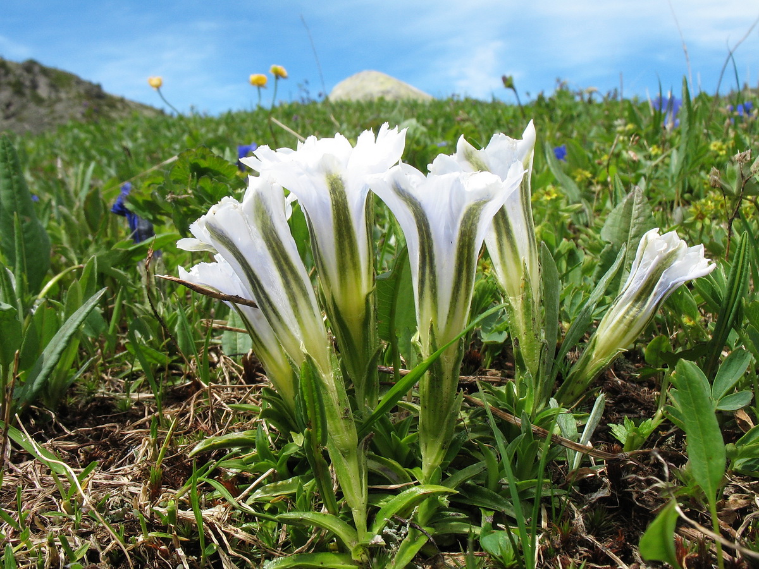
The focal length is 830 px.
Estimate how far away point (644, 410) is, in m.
0.192
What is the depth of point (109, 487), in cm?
18.4
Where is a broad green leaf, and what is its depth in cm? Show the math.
Position in the image: (699, 428)
Opposite edges: (686, 360), (715, 497)
Apparent span = sqrt((715 - 686)^2 + (497 - 360)^2) = 140 px
Physical span ≈ 2.4 cm
Distance from the camera = focal length * physical span / apparent span = 830 * 2.4 / 140 = 14.2 cm
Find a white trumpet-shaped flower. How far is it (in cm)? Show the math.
Position in the image: (284, 310)
Opposite edges: (230, 197), (364, 528)
Apparent span = sqrt((364 - 230)^2 + (528 - 197)^2) = 357 px
Physical span ≈ 6.4 cm
Distance from the camera = focal length * physical span / apparent span = 830 * 6.4 / 357 = 14.9 cm
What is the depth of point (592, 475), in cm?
16.9
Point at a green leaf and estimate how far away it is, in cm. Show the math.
Position in the image: (416, 375)
Opposite edges: (358, 432), (505, 304)
Apparent span = sqrt((505 - 358)^2 + (432 - 304)^2) = 195 px
Physical span ≈ 3.5 cm
Distance from the camera = focal length * physical span / apparent span = 830 * 3.5 / 195 = 14.9 cm
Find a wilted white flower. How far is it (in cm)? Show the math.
Position in the image: (637, 304)
Opposite edges: (561, 401), (684, 242)
Apparent span = sqrt((684 - 561)^2 + (401 - 242)^2) = 201 px
Physical span ≈ 4.0 cm
Distance from the camera = focal length * physical span / apparent span = 830 * 4.0 / 201 = 16.5 cm
